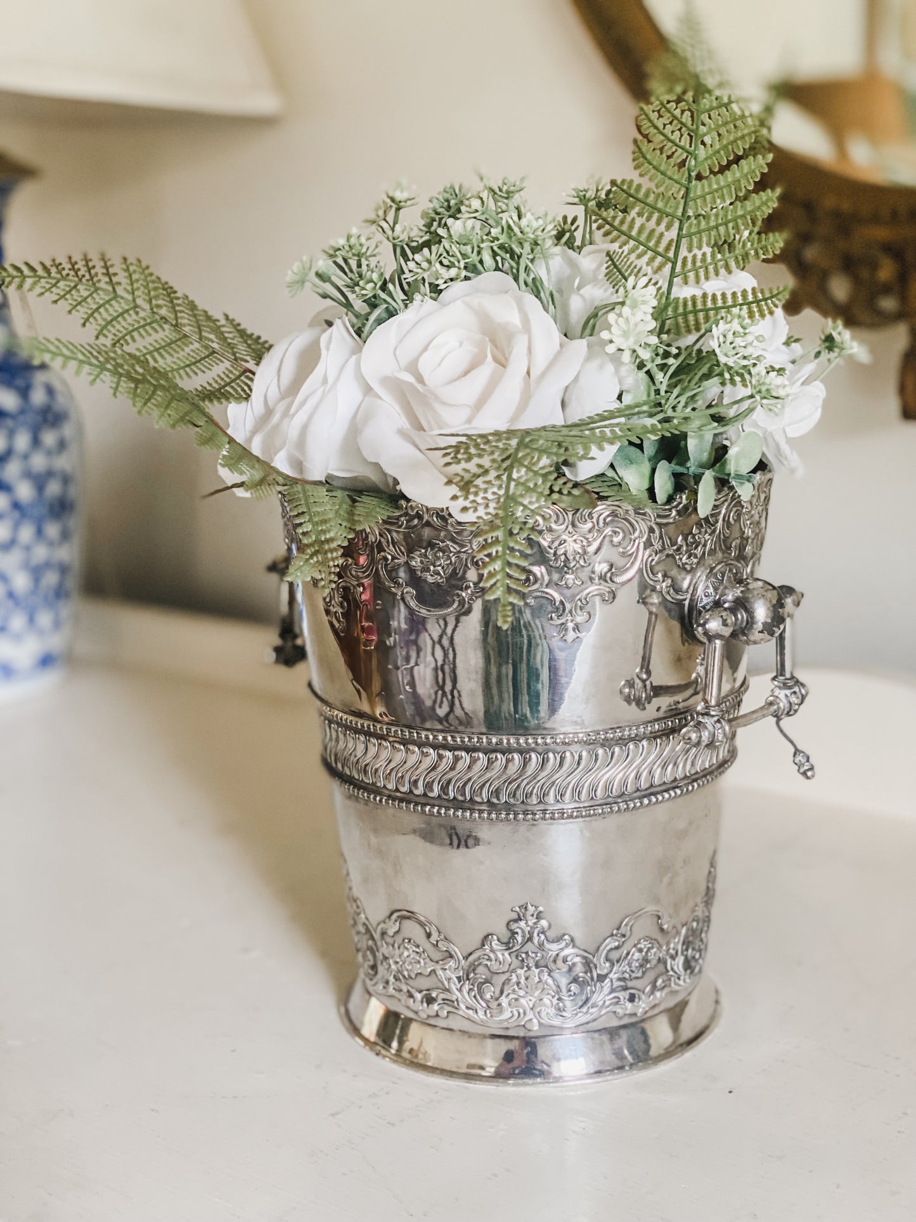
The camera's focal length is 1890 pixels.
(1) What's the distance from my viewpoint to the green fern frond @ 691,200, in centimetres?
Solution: 70.3 cm
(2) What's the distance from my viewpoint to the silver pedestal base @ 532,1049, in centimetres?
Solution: 77.6 cm
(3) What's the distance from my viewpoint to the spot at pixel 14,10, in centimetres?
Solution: 112.7 cm
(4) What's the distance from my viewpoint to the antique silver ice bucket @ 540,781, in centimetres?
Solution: 73.7 cm
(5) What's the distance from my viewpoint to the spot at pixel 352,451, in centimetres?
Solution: 71.4 cm
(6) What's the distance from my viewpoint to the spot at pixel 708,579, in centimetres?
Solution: 73.8 cm
